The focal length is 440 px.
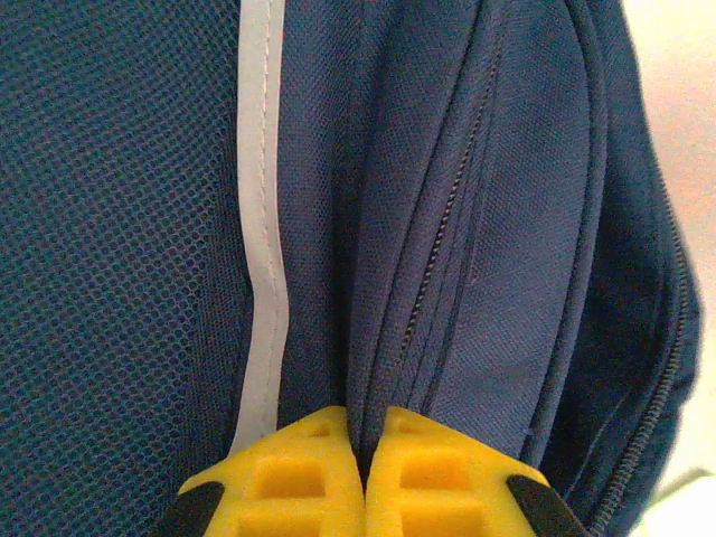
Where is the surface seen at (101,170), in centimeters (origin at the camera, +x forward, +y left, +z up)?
(9.9, 5.8, 2.2)

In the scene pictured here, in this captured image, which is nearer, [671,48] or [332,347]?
[332,347]

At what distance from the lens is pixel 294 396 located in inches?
4.02

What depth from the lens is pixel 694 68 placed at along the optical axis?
247 mm

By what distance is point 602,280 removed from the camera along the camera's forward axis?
14.3 centimetres

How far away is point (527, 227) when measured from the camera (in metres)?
0.107

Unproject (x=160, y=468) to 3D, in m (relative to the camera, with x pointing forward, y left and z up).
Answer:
(0.096, 0.044, -0.044)

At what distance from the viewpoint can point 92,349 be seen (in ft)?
0.312

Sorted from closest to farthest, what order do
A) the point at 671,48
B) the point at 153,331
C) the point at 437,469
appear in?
1. the point at 437,469
2. the point at 153,331
3. the point at 671,48

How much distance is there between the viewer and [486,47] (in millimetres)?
91

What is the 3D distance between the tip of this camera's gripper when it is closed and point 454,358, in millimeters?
26

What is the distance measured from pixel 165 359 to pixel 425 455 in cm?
6.2

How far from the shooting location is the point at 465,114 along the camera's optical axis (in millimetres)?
89

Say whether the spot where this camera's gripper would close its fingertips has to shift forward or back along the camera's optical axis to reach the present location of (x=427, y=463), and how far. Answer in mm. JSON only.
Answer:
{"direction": "back", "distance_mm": 22}

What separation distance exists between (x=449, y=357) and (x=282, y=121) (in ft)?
0.216

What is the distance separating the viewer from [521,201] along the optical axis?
0.350ft

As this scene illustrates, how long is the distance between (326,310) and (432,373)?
28 millimetres

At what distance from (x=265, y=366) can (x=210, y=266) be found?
0.026 m

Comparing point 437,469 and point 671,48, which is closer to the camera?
point 437,469

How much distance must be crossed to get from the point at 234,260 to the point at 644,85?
0.245 m

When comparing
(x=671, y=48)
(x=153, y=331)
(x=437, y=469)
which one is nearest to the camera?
(x=437, y=469)

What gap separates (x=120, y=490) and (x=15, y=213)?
2.52 inches

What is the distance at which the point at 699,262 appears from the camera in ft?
0.805

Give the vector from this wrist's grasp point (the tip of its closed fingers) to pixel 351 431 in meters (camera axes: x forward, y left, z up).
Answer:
(-0.016, 0.003, 0.006)

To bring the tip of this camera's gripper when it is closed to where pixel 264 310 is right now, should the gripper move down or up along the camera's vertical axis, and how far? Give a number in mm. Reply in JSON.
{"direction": "up", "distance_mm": 25}

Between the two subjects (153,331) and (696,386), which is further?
(696,386)

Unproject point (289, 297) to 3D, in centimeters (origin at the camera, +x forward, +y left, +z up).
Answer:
(10.2, 1.6, -0.7)
